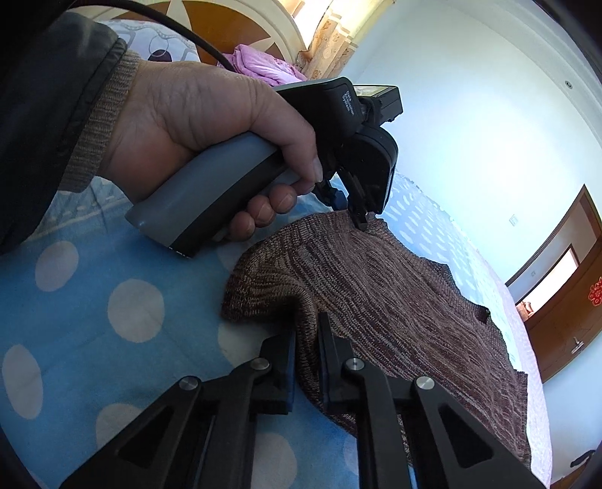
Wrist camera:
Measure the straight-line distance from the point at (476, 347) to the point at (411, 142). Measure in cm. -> Approx. 214.8 centimeters.
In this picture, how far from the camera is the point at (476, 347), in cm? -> Approx. 18.0 centimeters.
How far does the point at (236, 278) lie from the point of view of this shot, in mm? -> Approx. 116 millimeters.
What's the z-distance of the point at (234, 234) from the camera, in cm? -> Approx. 12.1 centimeters.
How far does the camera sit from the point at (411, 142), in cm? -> Approx. 178.3 centimeters.
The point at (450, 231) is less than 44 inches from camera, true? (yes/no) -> Yes.
